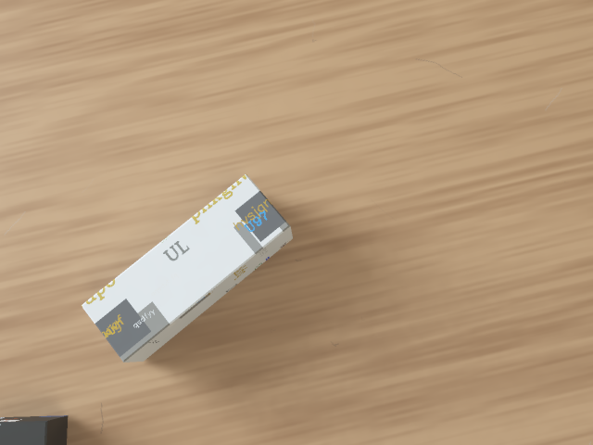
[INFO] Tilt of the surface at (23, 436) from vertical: 90 deg
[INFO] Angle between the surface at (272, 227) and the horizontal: 0 deg
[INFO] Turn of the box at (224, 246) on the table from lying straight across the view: 40 deg
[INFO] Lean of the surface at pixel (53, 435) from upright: 0 deg
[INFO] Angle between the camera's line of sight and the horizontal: 78 deg
